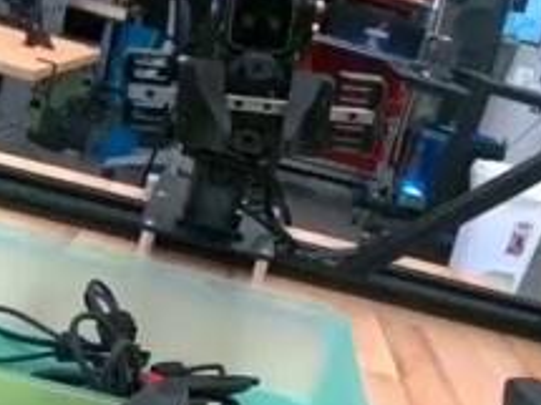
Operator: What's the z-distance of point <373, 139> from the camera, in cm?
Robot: 59.8 cm
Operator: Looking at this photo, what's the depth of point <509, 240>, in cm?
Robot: 378.8 cm
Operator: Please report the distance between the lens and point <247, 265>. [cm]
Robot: 75.7 cm
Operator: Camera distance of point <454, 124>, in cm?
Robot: 388.7 cm
